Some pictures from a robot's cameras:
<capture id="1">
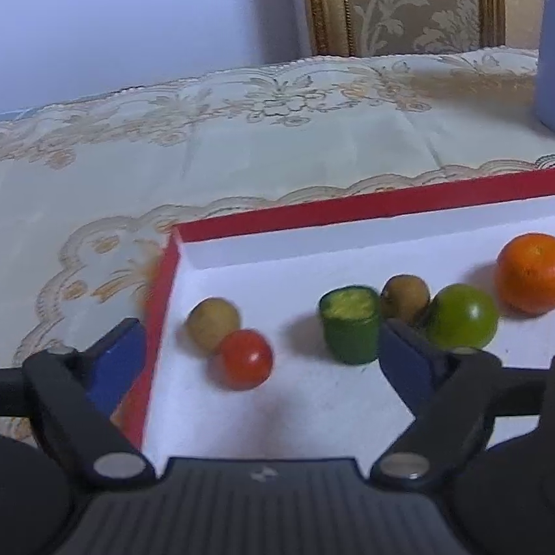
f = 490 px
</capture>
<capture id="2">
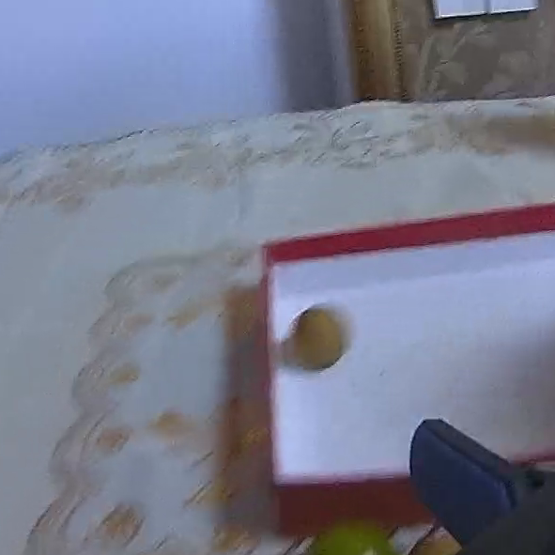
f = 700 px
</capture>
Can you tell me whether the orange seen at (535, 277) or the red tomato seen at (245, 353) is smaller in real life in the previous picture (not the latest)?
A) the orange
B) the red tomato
B) the red tomato
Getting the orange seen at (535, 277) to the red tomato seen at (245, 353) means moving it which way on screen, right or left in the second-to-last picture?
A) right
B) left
B) left
